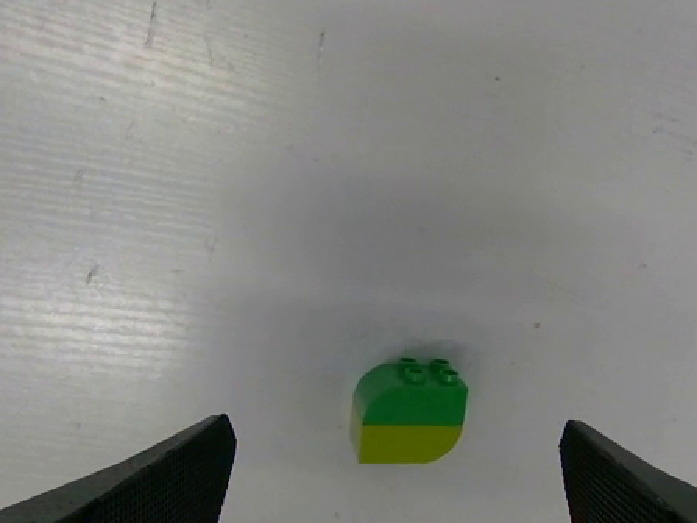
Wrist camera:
What's the grasp width for the yellow-green lego at pixel (409, 406) in centimeters? Number only. 5
